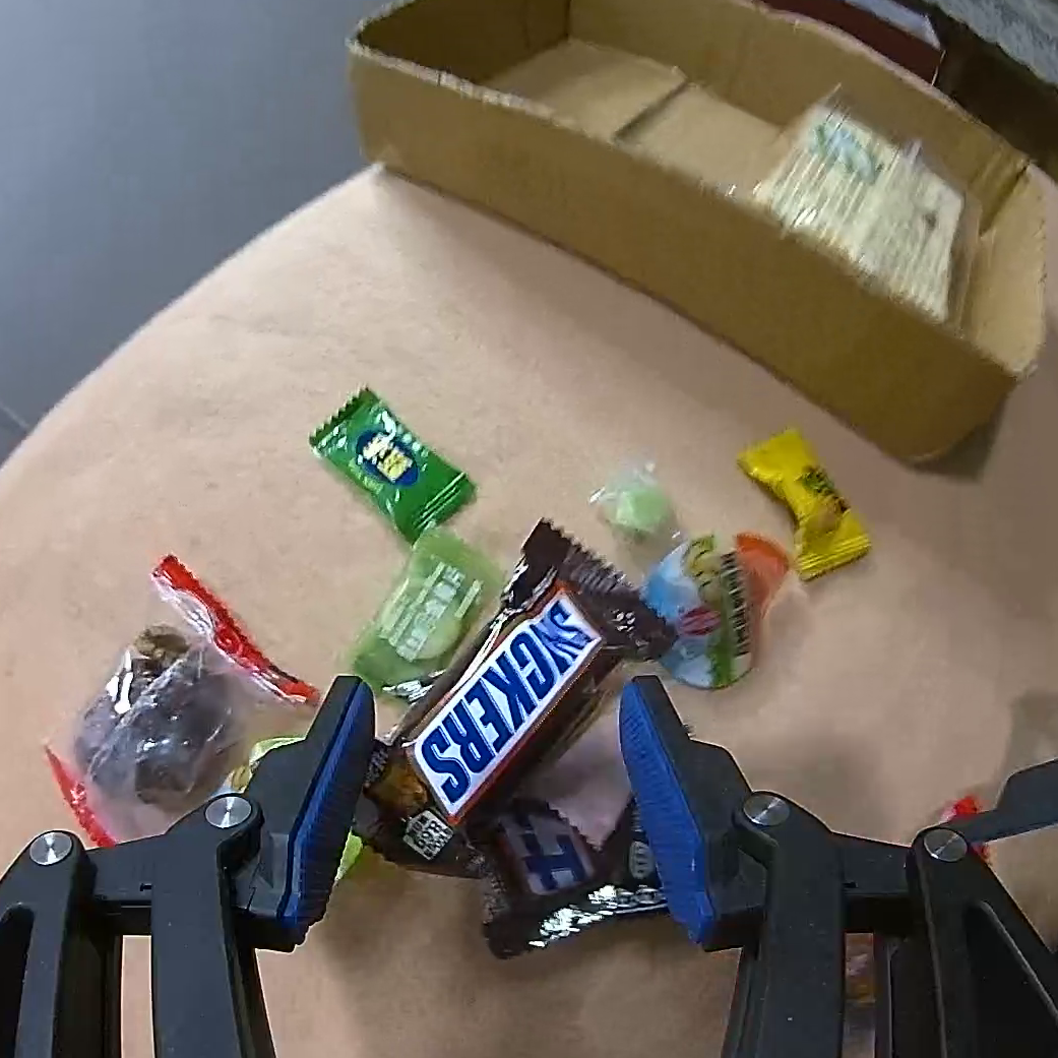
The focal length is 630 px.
**Question:** I'm wondering whether the green packet near <365, 439> is less wide than 42 mm.
**Answer:** yes

**Question:** Quick one: the brown bar wrapper near <517, 696> or the cardboard box, which is farther out from the camera?
**Answer:** the cardboard box

**Question:** Tell me the distance between the yellow candy near <783, 462> and the brown bar wrapper near <517, 696>.
**Answer:** approx. 113 mm

